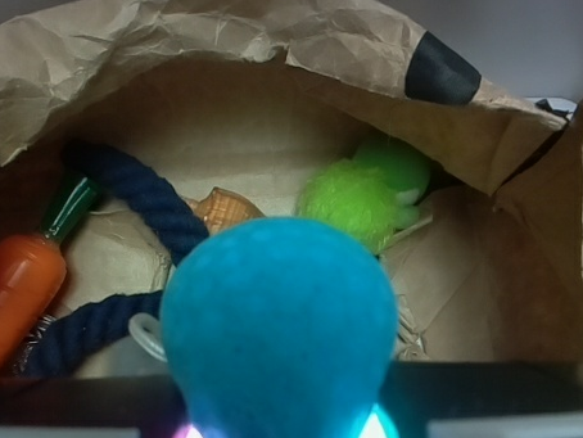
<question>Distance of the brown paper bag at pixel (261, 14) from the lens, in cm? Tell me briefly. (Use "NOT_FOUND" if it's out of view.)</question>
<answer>Approximately 13.4 cm.</answer>
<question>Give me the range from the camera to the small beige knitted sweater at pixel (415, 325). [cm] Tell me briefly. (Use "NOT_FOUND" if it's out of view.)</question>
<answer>NOT_FOUND</answer>
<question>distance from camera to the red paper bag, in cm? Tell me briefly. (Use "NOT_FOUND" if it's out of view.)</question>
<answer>NOT_FOUND</answer>
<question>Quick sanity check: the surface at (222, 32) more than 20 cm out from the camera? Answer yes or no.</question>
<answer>No</answer>
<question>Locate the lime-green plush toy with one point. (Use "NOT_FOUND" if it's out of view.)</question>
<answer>(370, 195)</answer>
